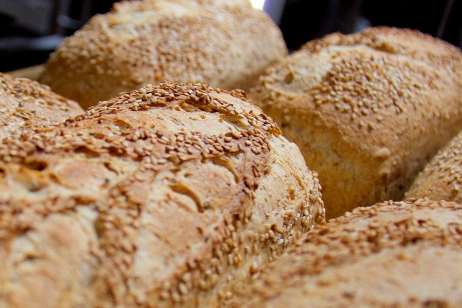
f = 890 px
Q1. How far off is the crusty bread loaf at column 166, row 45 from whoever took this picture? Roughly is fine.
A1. 70 cm

